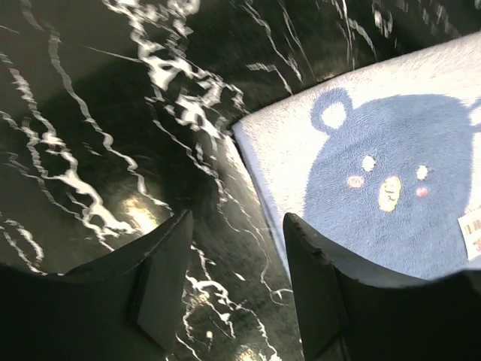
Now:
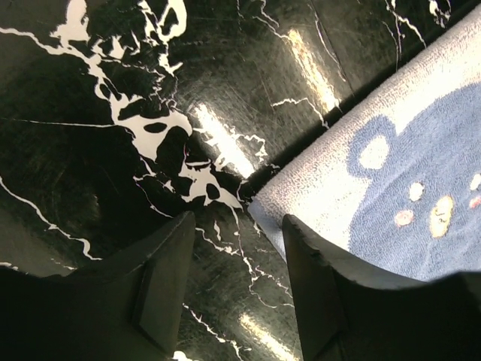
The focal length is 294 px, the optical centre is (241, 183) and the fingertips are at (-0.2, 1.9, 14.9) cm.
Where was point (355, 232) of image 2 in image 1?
[312, 178]
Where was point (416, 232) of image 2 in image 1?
[365, 197]
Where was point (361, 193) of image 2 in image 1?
[320, 144]
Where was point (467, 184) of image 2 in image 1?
[414, 171]
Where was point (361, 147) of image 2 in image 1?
[324, 106]
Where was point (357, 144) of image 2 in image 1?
[321, 102]
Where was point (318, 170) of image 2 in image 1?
[287, 111]
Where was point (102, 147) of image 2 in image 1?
[129, 73]
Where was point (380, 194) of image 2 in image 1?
[336, 153]
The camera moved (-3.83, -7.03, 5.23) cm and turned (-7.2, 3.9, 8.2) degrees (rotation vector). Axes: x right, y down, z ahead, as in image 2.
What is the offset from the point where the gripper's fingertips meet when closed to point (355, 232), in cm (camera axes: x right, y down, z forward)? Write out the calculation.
Match in image 1: (312, 178)
Lens distortion: small
With the camera's turn undone = (312, 178) rotated by (7.2, -3.9, -8.2) degrees = (288, 133)
Parallax in y = 133 - 232 = -99 px
Pixels from centre = 133 - 183 = -50 px
Depth = (focal length * move down - pixels from centre * move ahead) / parallax = (294 * (-7.03) - (-50) * 5.23) / (-99) = (-2066.82 - (-261.5)) / (-99) = -1805.32 / (-99) = 18.2 cm
Right of the camera = (x - centre x) * depth / focal length = (355 - 241) * 18.2 / 294 = 7.1 cm
Down from the camera = (y - centre y) * depth / focal length = (232 - 183) * 18.2 / 294 = 3.0 cm
From the fingertips = (right, down, depth) - fingertips = (7.1, 3.0, 18.2) - (-0.2, 1.9, 14.9) = (7.3, 1.1, 3.3) cm
Between the fingers? no
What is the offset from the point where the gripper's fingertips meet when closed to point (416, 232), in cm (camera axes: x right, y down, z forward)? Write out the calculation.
Match in image 1: (365, 197)
Lens distortion: small
With the camera's turn undone = (365, 197) rotated by (7.2, -3.9, -8.2) degrees = (341, 144)
Parallax in y = 144 - 232 = -88 px
Pixels from centre = 144 - 183 = -39 px
Depth = (focal length * move down - pixels from centre * move ahead) / parallax = (294 * (-7.03) - (-39) * 5.23) / (-88) = (-2066.82 - (-203.97)) / (-88) = -1862.85 / (-88) = 21.2 cm
Right of the camera ≈ 12.8 cm
Down from the camera ≈ 3.6 cm
From the fingertips = (right, down, depth) - fingertips = (12.8, 3.6, 21.2) - (-0.2, 1.9, 14.9) = (13.0, 1.7, 6.3) cm
Between the fingers? no
